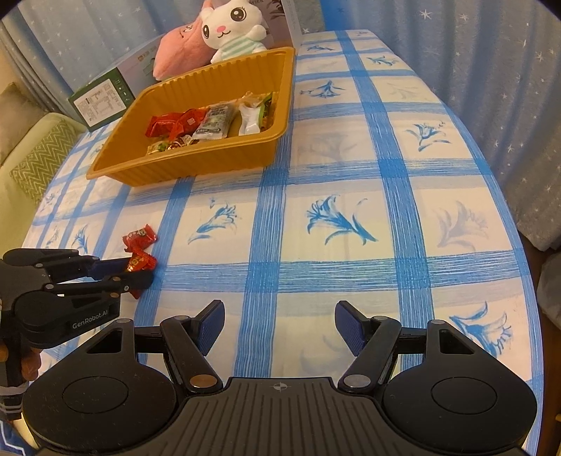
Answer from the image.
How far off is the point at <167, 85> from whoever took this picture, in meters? Somewhere near 0.349 meters.
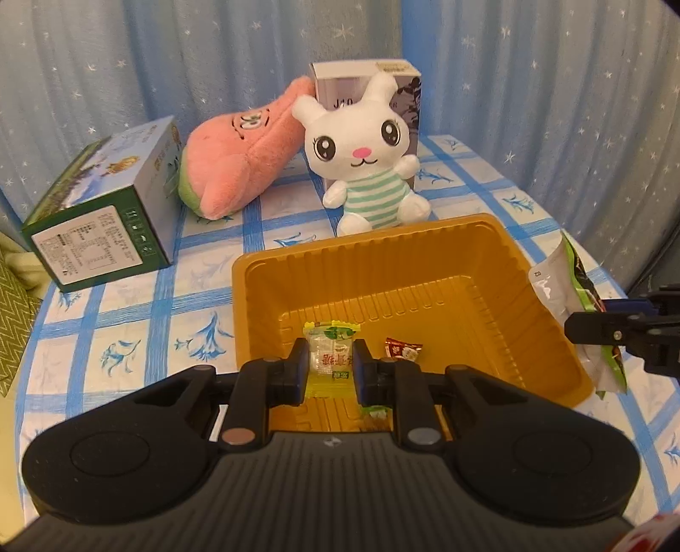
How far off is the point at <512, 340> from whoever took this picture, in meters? Somewhere near 0.273 meters.
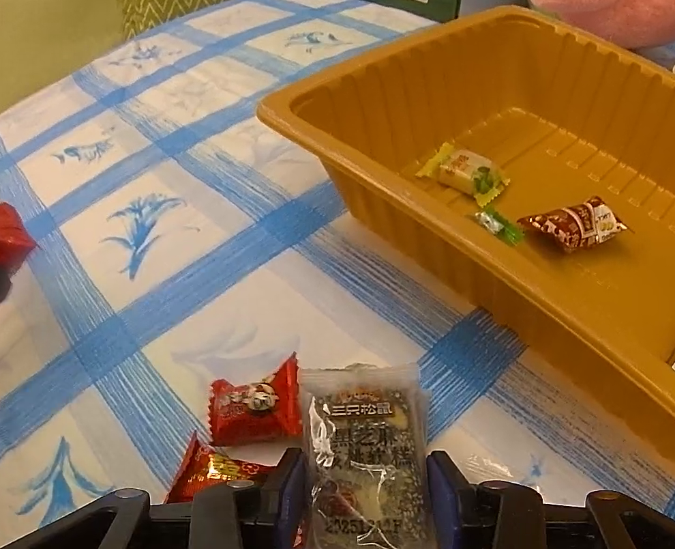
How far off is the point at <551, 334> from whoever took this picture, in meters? Somewhere near 0.175 meters.
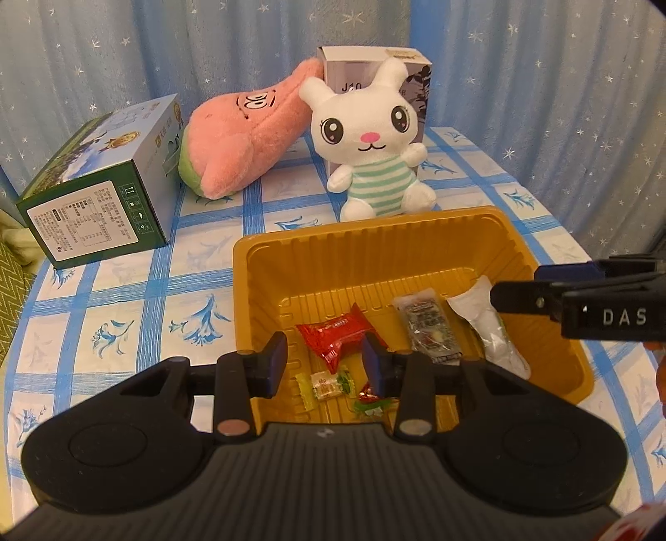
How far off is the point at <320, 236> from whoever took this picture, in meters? Somewhere near 0.269 meters.
